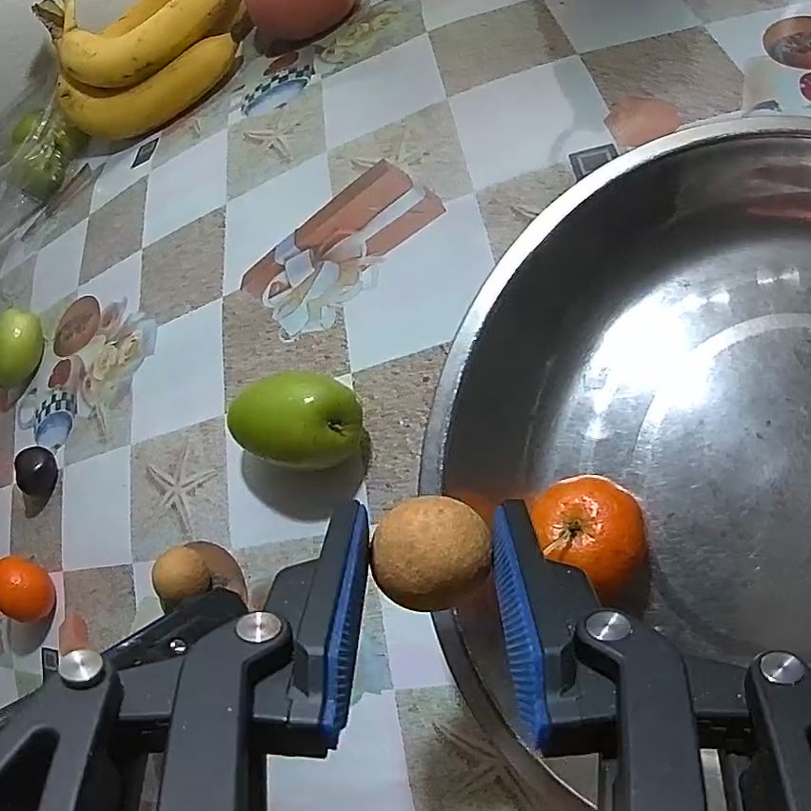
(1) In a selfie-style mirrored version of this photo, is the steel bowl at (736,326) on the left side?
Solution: yes
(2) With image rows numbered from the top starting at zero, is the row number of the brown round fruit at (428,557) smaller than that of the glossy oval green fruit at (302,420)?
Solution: no
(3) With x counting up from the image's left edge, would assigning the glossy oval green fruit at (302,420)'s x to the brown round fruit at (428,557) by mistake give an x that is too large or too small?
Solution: too small
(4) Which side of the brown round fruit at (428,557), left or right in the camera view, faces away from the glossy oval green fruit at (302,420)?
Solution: right
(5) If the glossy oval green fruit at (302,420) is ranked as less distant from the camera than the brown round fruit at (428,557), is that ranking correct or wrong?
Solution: wrong
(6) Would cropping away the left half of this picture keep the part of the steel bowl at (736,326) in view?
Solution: yes
